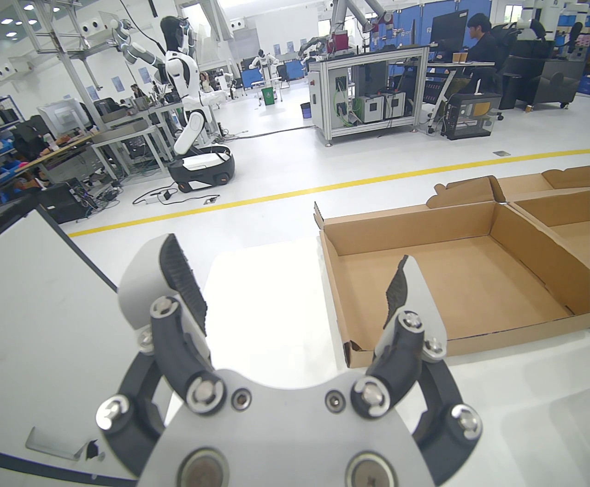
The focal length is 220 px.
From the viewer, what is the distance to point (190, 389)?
0.202 ft

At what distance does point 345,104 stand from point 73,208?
3.490 metres

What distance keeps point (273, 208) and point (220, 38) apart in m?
5.272

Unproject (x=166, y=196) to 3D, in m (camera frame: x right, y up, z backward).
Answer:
(-1.386, 0.570, -2.482)

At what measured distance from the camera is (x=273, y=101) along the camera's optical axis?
18.651 ft

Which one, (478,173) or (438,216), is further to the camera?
(478,173)

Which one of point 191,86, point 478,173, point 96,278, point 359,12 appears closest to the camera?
point 96,278

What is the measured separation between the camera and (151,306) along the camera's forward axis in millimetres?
80

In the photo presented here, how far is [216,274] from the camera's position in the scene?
448mm

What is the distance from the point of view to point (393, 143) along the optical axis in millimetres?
2532

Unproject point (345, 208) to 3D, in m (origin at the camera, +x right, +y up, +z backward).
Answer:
(0.456, 0.303, -1.764)

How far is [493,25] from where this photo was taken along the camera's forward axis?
83.60 inches

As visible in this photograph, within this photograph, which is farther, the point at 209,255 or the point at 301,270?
the point at 209,255

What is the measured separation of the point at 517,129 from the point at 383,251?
139.00 inches

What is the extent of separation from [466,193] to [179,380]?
21.22 inches

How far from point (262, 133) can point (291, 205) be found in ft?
8.298

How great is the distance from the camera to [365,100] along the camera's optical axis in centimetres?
260.1

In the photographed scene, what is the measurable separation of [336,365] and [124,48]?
3777 millimetres

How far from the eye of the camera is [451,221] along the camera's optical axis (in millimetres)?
388

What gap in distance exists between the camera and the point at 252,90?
21.090 feet

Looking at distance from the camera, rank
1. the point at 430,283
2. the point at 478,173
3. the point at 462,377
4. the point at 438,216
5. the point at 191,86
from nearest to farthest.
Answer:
the point at 462,377 → the point at 430,283 → the point at 438,216 → the point at 478,173 → the point at 191,86

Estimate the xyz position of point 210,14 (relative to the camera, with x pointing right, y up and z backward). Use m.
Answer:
(-1.642, 4.919, -4.327)

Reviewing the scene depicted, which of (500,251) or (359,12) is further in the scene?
(359,12)
